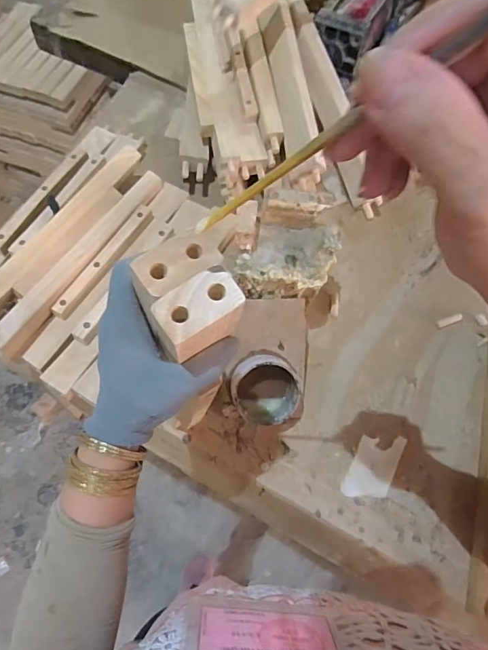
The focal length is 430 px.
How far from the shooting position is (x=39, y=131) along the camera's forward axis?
157.2 cm

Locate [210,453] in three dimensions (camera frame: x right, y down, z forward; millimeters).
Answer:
(-49, 180, 568)

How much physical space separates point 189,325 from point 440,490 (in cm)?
49.3

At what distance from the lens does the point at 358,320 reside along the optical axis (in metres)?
0.70

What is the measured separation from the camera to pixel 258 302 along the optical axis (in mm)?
581

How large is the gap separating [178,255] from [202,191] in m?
0.58

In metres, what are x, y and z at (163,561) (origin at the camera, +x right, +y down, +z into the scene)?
(-0.247, 0.732, 1.197)

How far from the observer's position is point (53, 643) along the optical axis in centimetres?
26.6

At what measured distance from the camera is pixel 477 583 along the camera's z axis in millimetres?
509

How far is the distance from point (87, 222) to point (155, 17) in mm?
576

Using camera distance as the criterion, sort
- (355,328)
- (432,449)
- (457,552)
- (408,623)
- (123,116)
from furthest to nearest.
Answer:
(123,116)
(355,328)
(432,449)
(457,552)
(408,623)

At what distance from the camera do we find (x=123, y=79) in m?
0.96

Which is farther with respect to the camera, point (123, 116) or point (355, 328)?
point (123, 116)

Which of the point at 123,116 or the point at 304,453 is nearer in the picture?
the point at 304,453

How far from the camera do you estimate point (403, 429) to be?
0.61m

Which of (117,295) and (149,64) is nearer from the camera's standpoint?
(117,295)

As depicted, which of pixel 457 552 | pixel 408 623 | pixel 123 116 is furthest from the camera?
pixel 123 116

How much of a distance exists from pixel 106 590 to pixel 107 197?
1.886ft

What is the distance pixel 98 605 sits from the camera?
0.940ft

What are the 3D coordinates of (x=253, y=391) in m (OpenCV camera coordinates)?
(0.008, 0.097, 0.592)

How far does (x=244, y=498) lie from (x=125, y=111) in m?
0.75

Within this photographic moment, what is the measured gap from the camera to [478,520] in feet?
1.82

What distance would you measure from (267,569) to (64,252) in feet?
3.63
